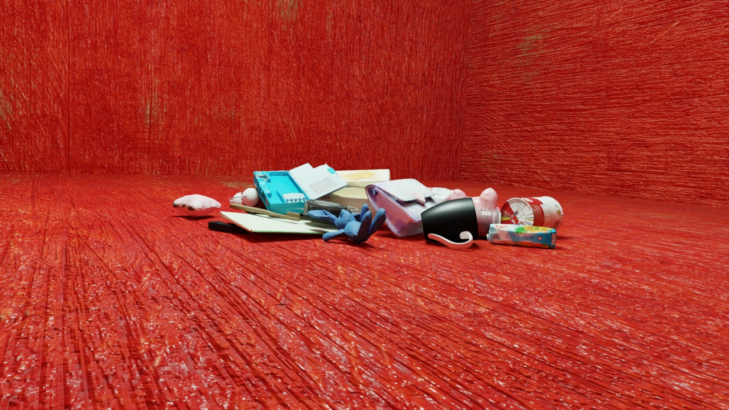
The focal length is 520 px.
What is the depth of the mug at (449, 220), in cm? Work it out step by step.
Edge pixels: (422, 223), (477, 223)
Physical size ~ 10.5 cm
Size in pixels = 477 - 422 = 55 px
Depth = focal length * physical size / size in pixels = 520 * 10.5 / 55 = 99.3 cm
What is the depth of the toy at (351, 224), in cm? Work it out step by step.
Edge pixels: (307, 215), (384, 209)
Physical size ~ 14.2 cm
Size in pixels = sqrt((384 - 307)**2 + (215 - 209)**2) = 77 px
Depth = focal length * physical size / size in pixels = 520 * 14.2 / 77 = 95.9 cm
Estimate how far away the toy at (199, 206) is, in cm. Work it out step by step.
Edge pixels: (172, 205), (221, 205)
Physical size ~ 11.2 cm
Size in pixels = 221 - 172 = 49 px
Depth = focal length * physical size / size in pixels = 520 * 11.2 / 49 = 118.9 cm
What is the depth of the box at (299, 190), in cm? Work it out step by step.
Edge pixels: (258, 196), (346, 182)
Physical size ~ 20.6 cm
Size in pixels = sqrt((346 - 258)**2 + (196 - 182)**2) = 89 px
Depth = focal length * physical size / size in pixels = 520 * 20.6 / 89 = 120.4 cm
